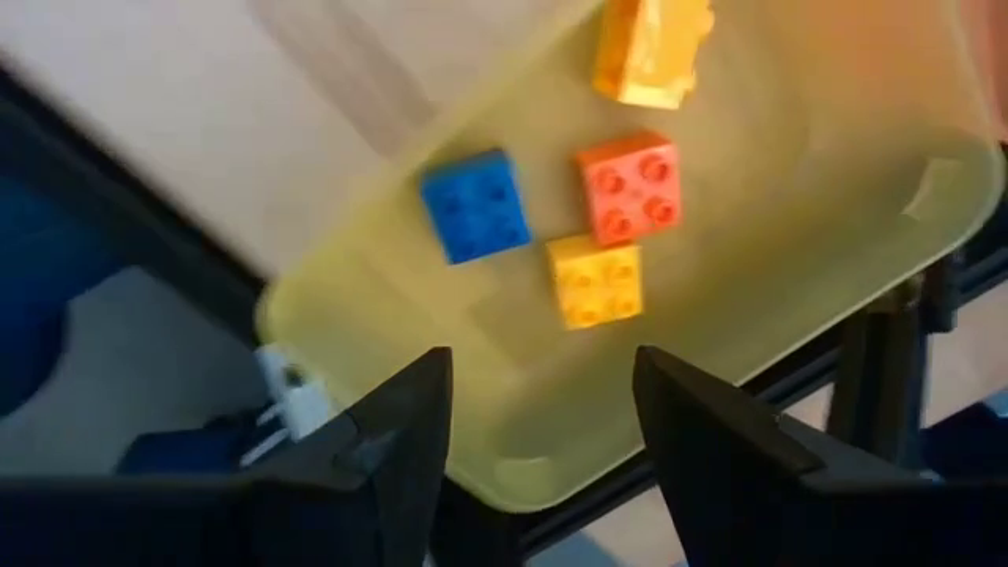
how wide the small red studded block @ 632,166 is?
Best guess: 0.032 m.

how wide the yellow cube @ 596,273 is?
Best guess: 0.032 m.

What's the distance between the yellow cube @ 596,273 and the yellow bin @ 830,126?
0.105 m or so.

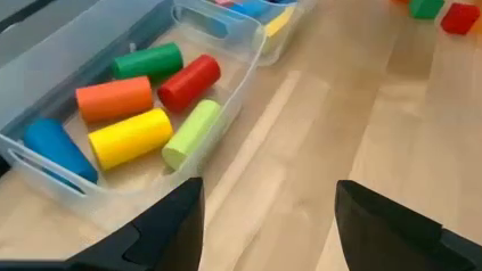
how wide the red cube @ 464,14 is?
Best guess: 0.035 m.

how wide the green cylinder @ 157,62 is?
Best guess: 0.026 m.

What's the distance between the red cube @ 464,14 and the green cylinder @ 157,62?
0.401 m or so.

